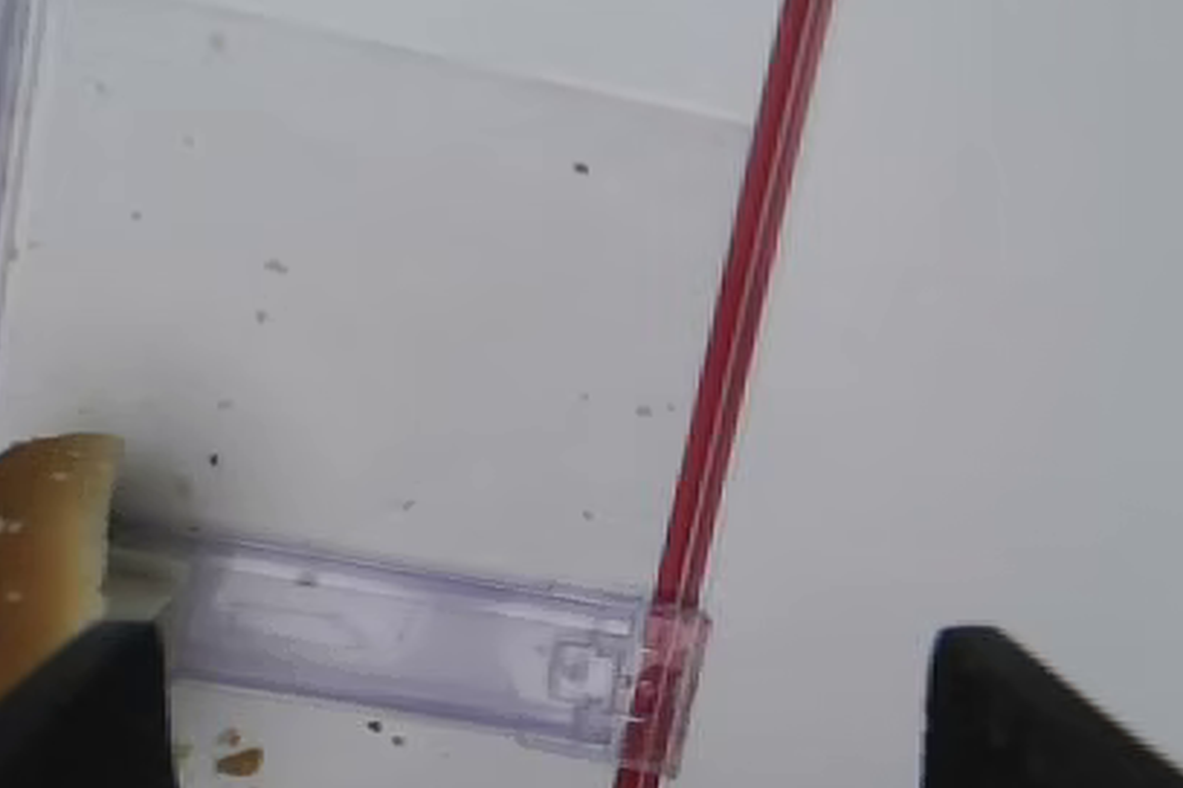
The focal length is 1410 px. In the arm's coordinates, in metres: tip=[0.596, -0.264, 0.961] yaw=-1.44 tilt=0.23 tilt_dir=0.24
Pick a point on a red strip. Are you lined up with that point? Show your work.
Red strip: at (717, 412)
Where the gripper would land: (564, 366)
Error right in the picture ≈ 0.034 m
Error up in the picture ≈ -0.011 m
Picture right, in the arm's axes = (cos(yaw), sin(yaw)) = (cos(-1.44), sin(-1.44)) = (0.130, -0.991)
Picture up, in the arm's axes = (-sin(yaw), cos(yaw)) = (0.991, 0.130)
Move = error right · picture right + error up · picture up = 0.034 · (0.130, -0.991) + (-0.011) · (0.991, 0.130) = (-0.006, -0.035) m
Goal = tip + move = (0.596, -0.264) + (-0.006, -0.035) = (0.590, -0.299) m
Length of the move = √((-0.006)² + (-0.035)²) = 0.036 m
Lined up (within 0.02 m)? 0.036 ≥ 0.02, so no
